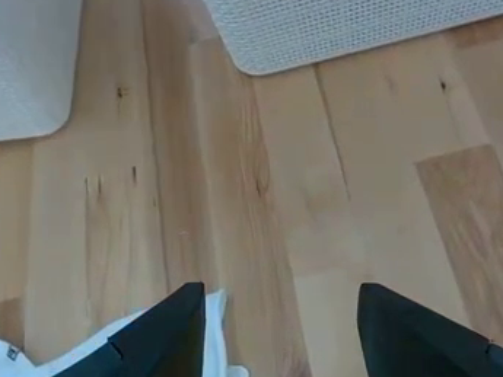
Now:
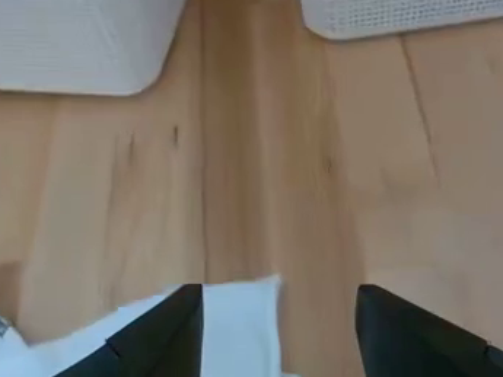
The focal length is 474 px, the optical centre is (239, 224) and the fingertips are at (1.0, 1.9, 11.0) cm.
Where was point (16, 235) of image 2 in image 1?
[13, 274]
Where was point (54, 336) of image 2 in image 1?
[56, 356]
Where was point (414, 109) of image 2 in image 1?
[327, 132]
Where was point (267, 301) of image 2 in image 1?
[215, 308]
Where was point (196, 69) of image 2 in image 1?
[146, 113]
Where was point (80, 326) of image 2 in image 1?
[76, 344]
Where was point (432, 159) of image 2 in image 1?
[343, 176]
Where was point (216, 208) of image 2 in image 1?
[172, 235]
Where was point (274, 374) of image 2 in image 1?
[222, 366]
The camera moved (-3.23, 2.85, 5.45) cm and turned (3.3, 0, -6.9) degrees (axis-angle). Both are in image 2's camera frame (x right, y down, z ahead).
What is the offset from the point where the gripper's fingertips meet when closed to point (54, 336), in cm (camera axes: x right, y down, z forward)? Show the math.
Same point in image 1: (56, 356)
Lens distortion: small
With the camera's turn undone = (56, 356) rotated by (-3.3, 0, 6.9) degrees = (37, 362)
Parallax in y = 362 - 336 = 26 px
Pixels from centre = 362 - 224 = 138 px
Depth = (focal length × move down - pixels from centre × move ahead) / parallax = (474 × 2.85 - 138 × 5.45) / 26 = (1350.9 - 752.1) / 26 = 598.8 / 26 = 23.0 cm
Right of the camera = (x - centre x) × depth / focal length = (54 - 239) × 23.0 / 474 = -9.0 cm
Down from the camera = (y - centre y) × depth / focal length = (336 - 224) × 23.0 / 474 = 5.4 cm
From the fingertips = (right, down, depth) - fingertips = (-9.0, 5.4, 23.0) - (1.0, 1.9, 11.0) = (-10.0, 3.5, 12.0) cm
Is that point where the fingertips would close? no
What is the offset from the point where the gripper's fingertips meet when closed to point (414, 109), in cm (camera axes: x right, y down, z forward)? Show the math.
Same point in image 1: (327, 132)
Lens distortion: small
With the camera's turn undone = (327, 132) rotated by (-3.3, 0, 6.9) degrees = (335, 171)
Parallax in x = 335 - 414 = -79 px
Pixels from centre = 335 - 239 = 96 px
Depth = (focal length × move right - pixels from centre × move ahead) / parallax = (474 × (-3.23) - 96 × 5.45) / (-79) = (-1531.02 - 523.2) / (-79) = -2054.22 / (-79) = 26.0 cm
Right of the camera = (x - centre x) × depth / focal length = (414 - 239) × 26.0 / 474 = 9.6 cm
Down from the camera = (y - centre y) × depth / focal length = (109 - 224) × 26.0 / 474 = -6.3 cm
From the fingertips = (right, down, depth) - fingertips = (9.6, -6.3, 26.0) - (1.0, 1.9, 11.0) = (8.6, -8.2, 15.0) cm
Is that point where the fingertips would close? no
